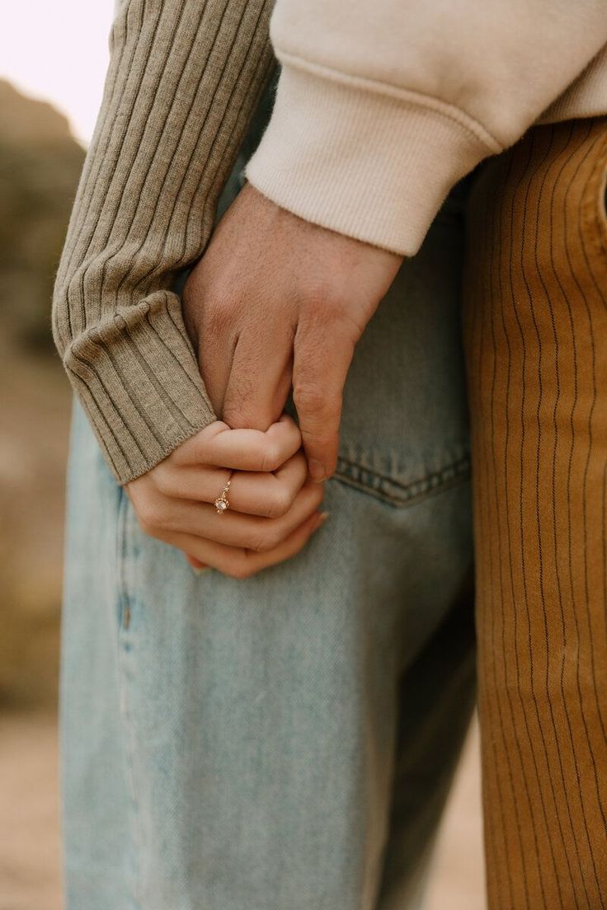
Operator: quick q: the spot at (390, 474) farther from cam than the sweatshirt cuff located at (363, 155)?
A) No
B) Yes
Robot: B) Yes
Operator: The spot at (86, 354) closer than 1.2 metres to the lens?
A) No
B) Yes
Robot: B) Yes
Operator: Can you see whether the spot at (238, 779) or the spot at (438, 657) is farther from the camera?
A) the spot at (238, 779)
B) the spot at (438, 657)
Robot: B) the spot at (438, 657)
